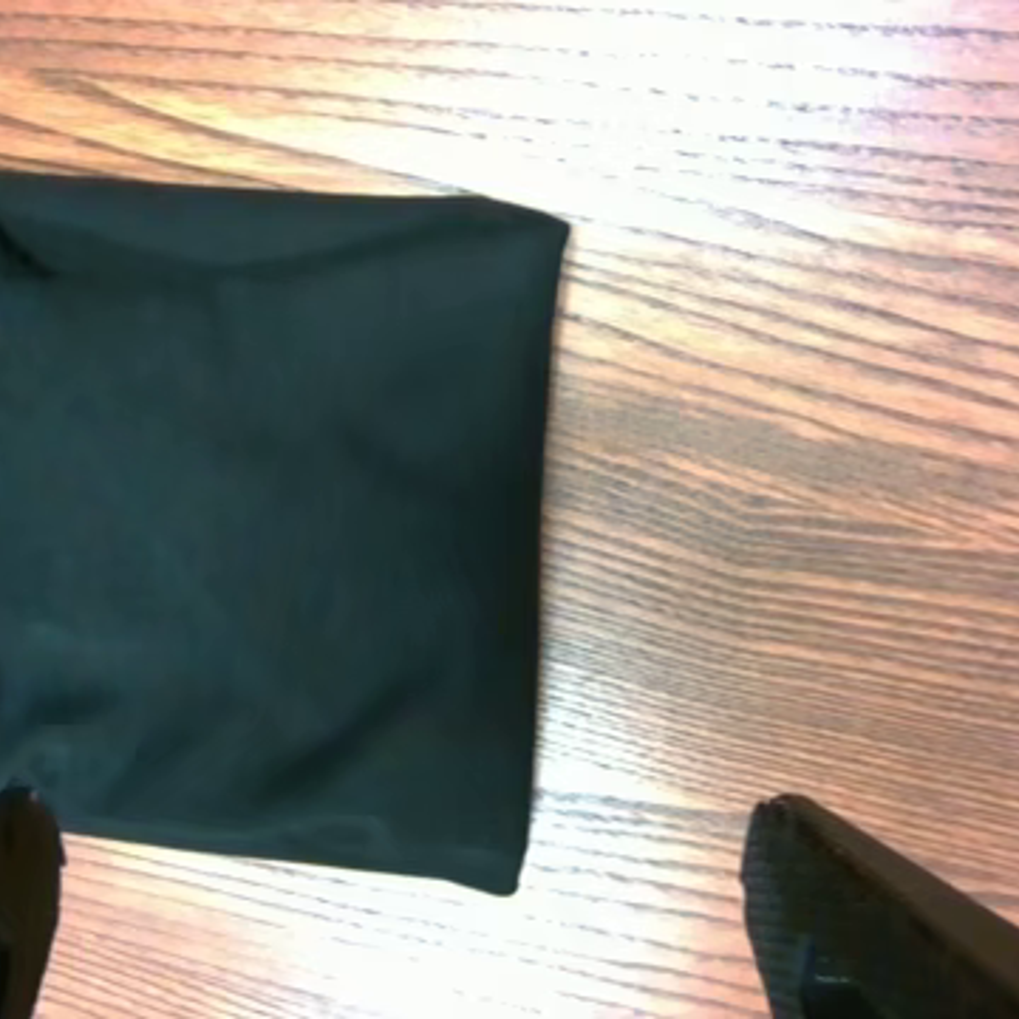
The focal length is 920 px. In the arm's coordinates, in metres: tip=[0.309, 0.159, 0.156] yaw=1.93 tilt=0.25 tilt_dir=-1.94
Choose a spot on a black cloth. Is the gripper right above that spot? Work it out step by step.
Black cloth: at (26, 465)
Going straight down, the gripper lands at: (516, 481)
Offset right in the picture ≈ -0.142 m
Offset up in the picture ≈ -0.001 m
Picture right, in the arm's axes = (cos(yaw), sin(yaw)) = (cos(1.93), sin(1.93)) = (-0.352, 0.936)
Picture up, in the arm's axes = (-sin(yaw), cos(yaw)) = (-0.936, -0.352)
Move = offset right * picture right + offset up * picture up = -0.142 * (-0.352, 0.936) + (-0.001) * (-0.936, -0.352) = (0.051, -0.133) m
Target = tip + move = (0.309, 0.159) + (0.051, -0.133) = (0.360, 0.026) m
Length of the move = sqrt(0.051^2 + (-0.133)^2) = 0.142 m
Lined up (within 0.02 m)? 0.142 >= 0.02, so no
